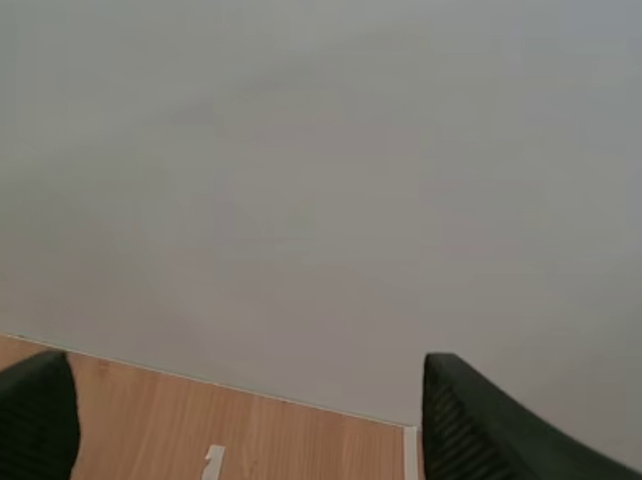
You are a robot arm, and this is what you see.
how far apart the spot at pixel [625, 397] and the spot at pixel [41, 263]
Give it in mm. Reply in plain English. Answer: As the crow flies, the spot at pixel [625, 397] to the spot at pixel [41, 263] is 483 millimetres.
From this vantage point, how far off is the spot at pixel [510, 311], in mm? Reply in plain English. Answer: The spot at pixel [510, 311] is at a depth of 473 millimetres.
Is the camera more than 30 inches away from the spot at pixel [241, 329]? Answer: No
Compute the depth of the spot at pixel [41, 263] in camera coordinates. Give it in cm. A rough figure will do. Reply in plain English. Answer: In camera coordinates, the spot at pixel [41, 263] has a depth of 48 centimetres.
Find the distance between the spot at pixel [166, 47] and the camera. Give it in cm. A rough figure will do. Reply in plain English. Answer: From the lens, the spot at pixel [166, 47] is about 37 centimetres away.
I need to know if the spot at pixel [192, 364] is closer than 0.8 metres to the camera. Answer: Yes
